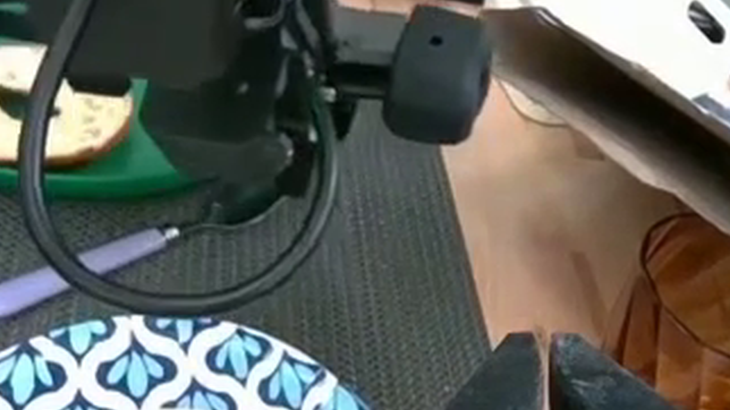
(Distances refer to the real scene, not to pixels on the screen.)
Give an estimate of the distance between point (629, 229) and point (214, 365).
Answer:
about 28.9cm
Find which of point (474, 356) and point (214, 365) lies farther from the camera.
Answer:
point (474, 356)
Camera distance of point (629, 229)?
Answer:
about 47.5cm
